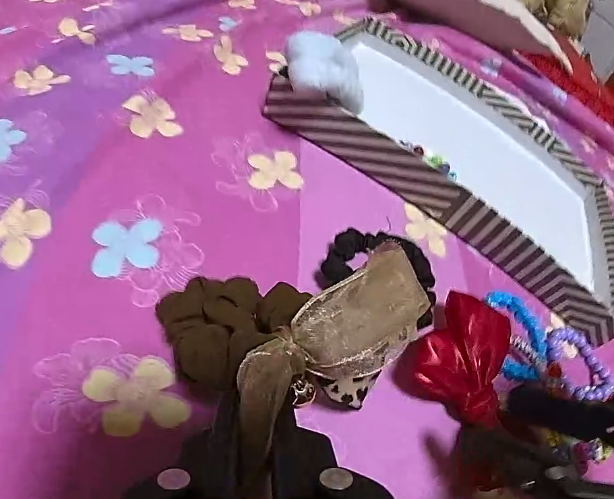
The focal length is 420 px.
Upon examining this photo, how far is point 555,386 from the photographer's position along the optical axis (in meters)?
0.214

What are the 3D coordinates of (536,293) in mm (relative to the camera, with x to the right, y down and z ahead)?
(175, 29, 278)

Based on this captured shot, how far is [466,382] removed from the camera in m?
0.199

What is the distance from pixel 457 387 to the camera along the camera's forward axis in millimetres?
197

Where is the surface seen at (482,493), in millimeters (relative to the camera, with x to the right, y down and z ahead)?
(99, 126, 180)

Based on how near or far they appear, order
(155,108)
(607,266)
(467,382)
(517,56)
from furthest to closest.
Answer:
1. (517,56)
2. (607,266)
3. (155,108)
4. (467,382)

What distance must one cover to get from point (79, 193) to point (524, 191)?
376 mm

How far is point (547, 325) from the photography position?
27.2 cm

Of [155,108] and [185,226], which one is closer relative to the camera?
[185,226]

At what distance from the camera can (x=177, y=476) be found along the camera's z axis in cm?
7.2

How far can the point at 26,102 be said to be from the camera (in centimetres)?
23.1

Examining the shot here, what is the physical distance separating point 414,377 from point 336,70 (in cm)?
19.1

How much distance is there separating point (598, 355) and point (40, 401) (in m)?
0.385

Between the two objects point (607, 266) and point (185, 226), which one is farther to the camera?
point (607, 266)

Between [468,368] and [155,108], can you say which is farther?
[155,108]

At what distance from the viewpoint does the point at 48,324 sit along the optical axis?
158mm

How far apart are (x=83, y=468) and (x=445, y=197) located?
259 mm

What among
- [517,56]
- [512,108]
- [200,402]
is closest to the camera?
[200,402]

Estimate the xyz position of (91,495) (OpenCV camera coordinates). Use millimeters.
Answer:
(-83, 96, 125)

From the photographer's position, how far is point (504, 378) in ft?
0.749

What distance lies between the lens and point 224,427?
0.092 metres

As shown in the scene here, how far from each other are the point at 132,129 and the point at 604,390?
0.381m

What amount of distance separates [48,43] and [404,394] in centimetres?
36.6
